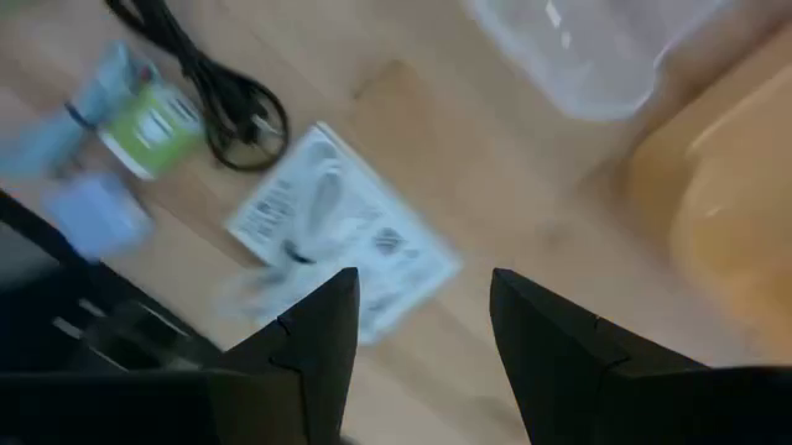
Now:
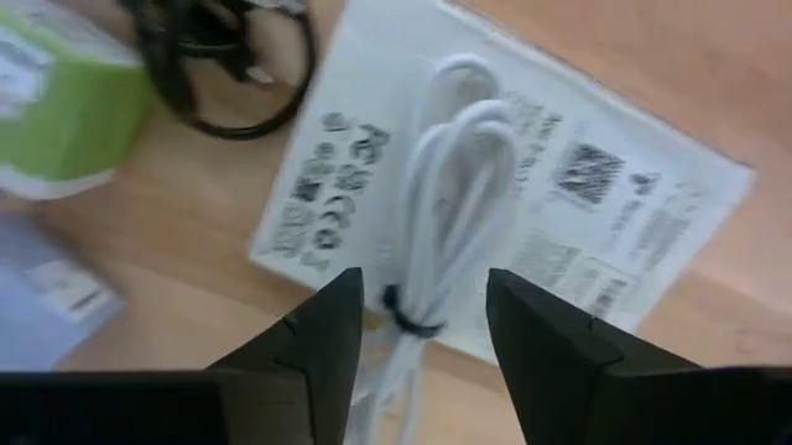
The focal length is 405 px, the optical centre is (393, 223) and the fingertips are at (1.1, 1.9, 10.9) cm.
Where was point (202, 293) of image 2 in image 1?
[196, 236]
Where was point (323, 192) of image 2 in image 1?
[270, 210]
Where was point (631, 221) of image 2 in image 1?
[402, 269]
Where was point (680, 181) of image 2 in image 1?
[428, 257]
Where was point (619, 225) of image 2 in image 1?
[396, 268]
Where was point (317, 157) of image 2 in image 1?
[271, 195]
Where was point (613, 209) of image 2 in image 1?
[395, 260]
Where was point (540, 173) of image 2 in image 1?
[366, 235]
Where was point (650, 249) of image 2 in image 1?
[409, 283]
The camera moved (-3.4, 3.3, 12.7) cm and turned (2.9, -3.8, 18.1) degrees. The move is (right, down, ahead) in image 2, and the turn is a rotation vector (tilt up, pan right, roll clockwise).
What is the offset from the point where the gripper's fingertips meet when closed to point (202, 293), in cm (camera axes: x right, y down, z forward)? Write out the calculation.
Same point in image 1: (196, 236)
Lens distortion: too large to triangulate
Estimated depth ≈ 13.8 cm
Right of the camera = (x - centre x) * depth / focal length = (202 - 393) * 13.8 / 405 = -6.5 cm
Down from the camera = (y - centre y) * depth / focal length = (293 - 223) * 13.8 / 405 = 2.4 cm
From the fingertips = (right, down, depth) - fingertips = (-6.5, 2.4, 13.8) - (1.1, 1.9, 10.9) = (-7.6, 0.5, 2.9) cm
Would closing now pinch that exact spot? no
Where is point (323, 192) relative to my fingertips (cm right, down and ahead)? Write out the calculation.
Same point in image 1: (270, 210)
Lens distortion: small
Without the rotation = (270, 210) rotated by (-2.9, 3.8, -18.1) degrees = (303, 264)
Shift in y = 264 - 192 = 72 px
Pixels from centre = 264 - 223 = 41 px
Depth = (focal length * move down - pixels from centre * move ahead) / shift = (405 * 3.3 - 41 * 12.7) / 72 = (1336.5 - 520.7) / 72 = 815.8 / 72 = 11.3 cm
Right of the camera = (x - centre x) * depth / focal length = (323 - 393) * 11.3 / 405 = -2.0 cm
Down from the camera = (y - centre y) * depth / focal length = (192 - 223) * 11.3 / 405 = -0.9 cm
From the fingertips = (right, down, depth) - fingertips = (-2.0, -0.9, 11.3) - (1.1, 1.9, 10.9) = (-3.1, -2.8, 0.4) cm
Would closing now pinch that exact spot? no
